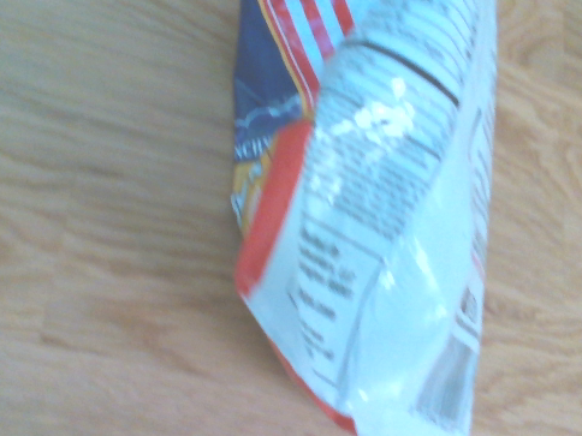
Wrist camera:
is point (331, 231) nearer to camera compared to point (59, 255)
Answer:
yes
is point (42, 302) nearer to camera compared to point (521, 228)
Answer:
yes
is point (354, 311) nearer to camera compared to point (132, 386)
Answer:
yes
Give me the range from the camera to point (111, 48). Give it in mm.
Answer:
226
